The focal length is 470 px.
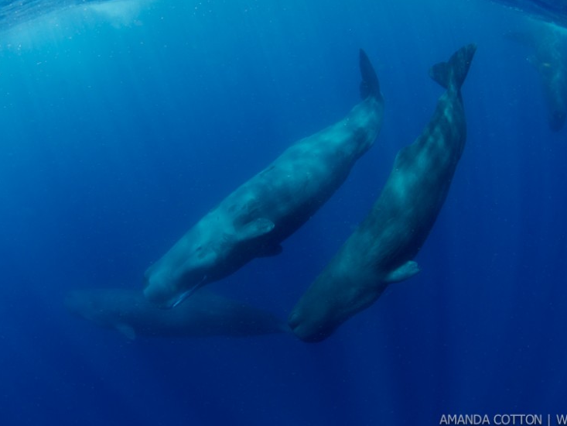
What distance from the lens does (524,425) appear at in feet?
49.9

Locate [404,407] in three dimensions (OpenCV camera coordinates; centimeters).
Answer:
(386, 622, 1540)

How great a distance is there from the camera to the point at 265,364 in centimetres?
1747

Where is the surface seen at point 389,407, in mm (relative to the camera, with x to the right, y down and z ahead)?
(3345, 6118, 15193)

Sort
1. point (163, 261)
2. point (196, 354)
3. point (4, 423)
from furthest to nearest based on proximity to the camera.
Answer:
point (4, 423) > point (196, 354) > point (163, 261)

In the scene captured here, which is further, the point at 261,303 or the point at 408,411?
the point at 261,303

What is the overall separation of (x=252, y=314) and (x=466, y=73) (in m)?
8.77

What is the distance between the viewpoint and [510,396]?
15.9m

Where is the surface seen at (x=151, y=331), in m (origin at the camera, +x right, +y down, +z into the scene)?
(-4.26, 3.80, 15.27)

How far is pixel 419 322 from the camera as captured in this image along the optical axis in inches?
706

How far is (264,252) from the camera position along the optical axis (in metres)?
11.7

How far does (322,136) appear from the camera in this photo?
13.5m

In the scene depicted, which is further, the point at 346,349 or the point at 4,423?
the point at 4,423

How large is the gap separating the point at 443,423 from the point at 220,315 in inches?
302

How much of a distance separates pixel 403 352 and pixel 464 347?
2436mm

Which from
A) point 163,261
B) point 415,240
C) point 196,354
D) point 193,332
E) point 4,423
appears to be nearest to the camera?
point 415,240

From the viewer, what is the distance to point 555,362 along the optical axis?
17.5 metres

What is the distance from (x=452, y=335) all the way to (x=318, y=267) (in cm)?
554

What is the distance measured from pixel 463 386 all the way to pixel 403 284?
433 centimetres

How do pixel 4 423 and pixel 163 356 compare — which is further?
pixel 4 423

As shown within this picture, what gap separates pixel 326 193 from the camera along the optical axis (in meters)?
12.4

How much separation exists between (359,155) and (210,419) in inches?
410

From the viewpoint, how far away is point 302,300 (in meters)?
9.24
